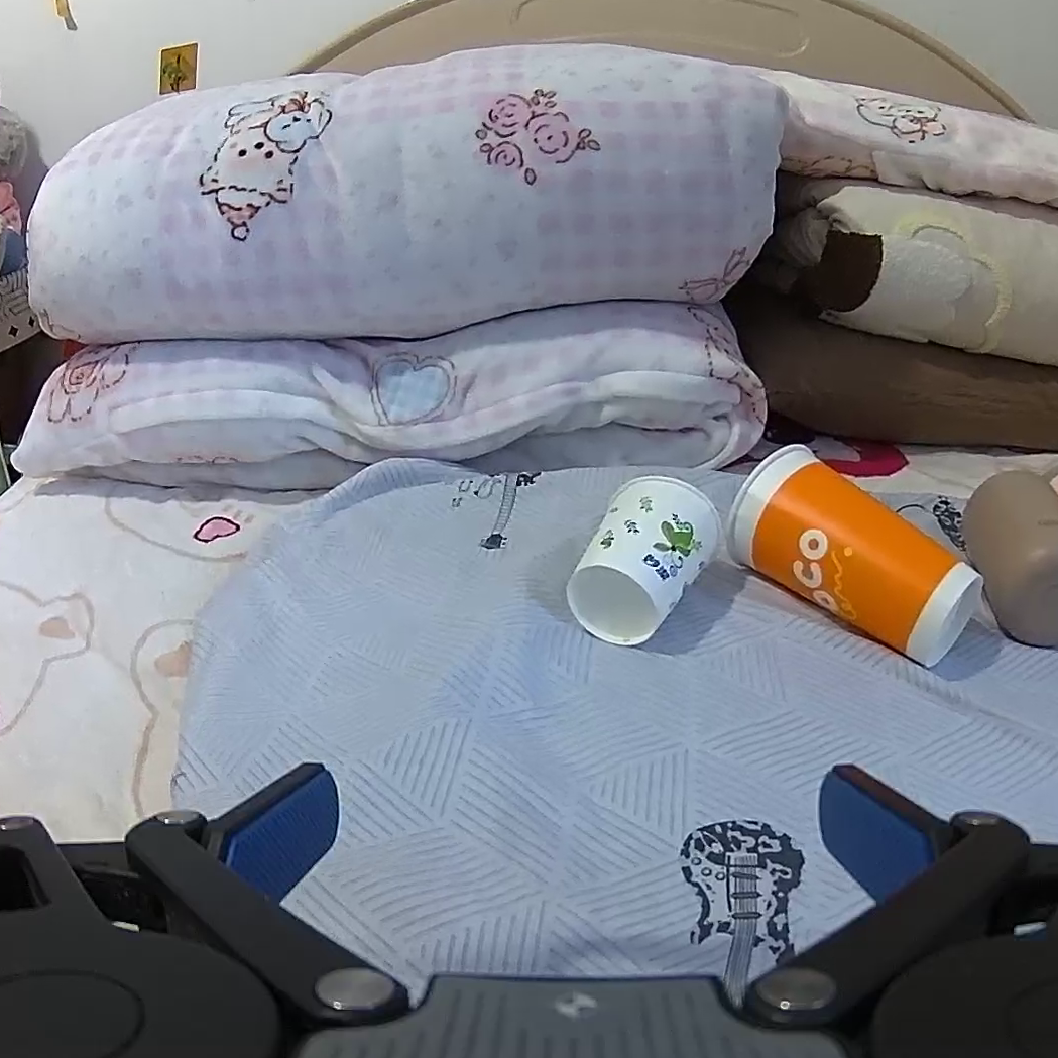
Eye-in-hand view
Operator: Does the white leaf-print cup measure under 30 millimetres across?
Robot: No
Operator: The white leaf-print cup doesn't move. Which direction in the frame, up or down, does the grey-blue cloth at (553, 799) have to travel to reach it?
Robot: up
